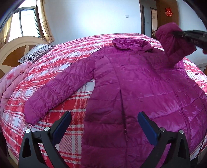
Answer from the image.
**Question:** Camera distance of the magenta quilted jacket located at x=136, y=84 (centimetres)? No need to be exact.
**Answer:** 17cm from the camera.

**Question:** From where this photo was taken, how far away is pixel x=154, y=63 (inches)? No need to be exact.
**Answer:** It's 9in away.

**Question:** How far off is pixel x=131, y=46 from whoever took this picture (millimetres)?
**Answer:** I'd estimate 408mm.

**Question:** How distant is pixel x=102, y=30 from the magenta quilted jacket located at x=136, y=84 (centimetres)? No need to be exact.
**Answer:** Approximately 215cm.

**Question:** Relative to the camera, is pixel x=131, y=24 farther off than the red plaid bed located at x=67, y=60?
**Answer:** Yes.

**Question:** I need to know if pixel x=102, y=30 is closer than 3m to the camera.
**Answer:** Yes.

